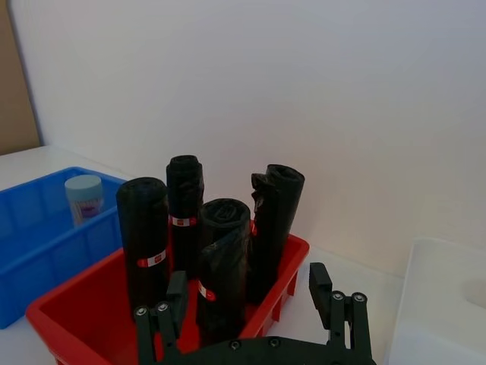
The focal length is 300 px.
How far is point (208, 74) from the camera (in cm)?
46.9
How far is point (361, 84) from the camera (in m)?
0.355
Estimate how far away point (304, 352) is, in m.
0.106
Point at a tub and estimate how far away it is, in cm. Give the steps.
Location: (84, 196)
Edges: (69, 203), (102, 194)
Size in the image = sqrt((102 - 69)**2 + (203 - 194)**2) = 34 px
True size ~ 4.7 cm
Depth = focal length * true size / size in the image = 300 * 4.7 / 34 = 41.5 cm
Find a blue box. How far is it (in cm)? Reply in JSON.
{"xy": [29, 229], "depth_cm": 46.3}
